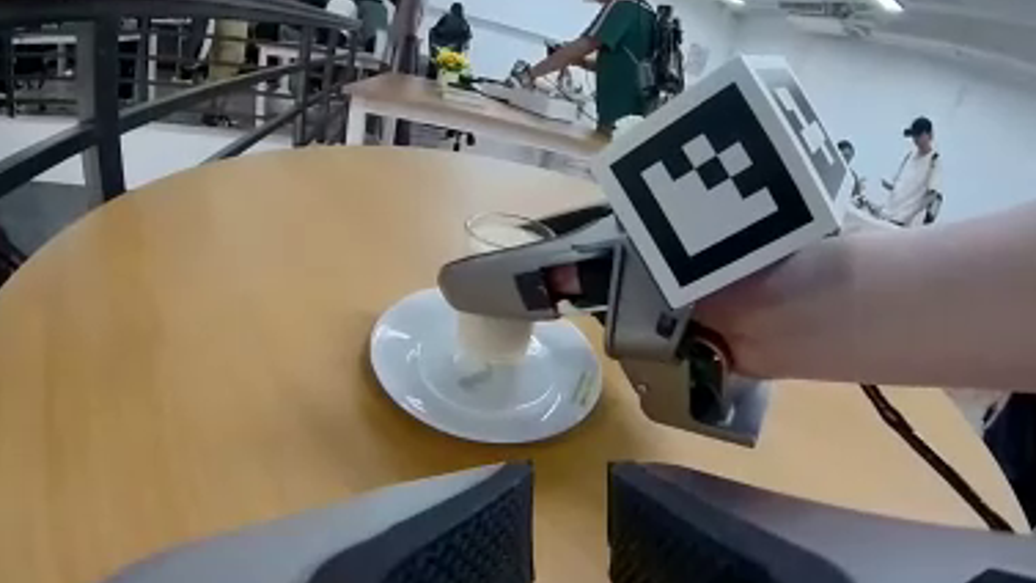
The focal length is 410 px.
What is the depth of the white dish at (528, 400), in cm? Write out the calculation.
True span ≈ 14.3 cm
Opposite edges: (372, 344), (593, 400)
Apparent span = √((593 - 372)² + (400 - 344)²) = 228 px
Depth = focal length × true span / apparent span = 410 × 14.3 / 228 = 25.7 cm
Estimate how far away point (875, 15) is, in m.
4.12
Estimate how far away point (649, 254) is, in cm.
14.6
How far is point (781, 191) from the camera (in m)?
0.12
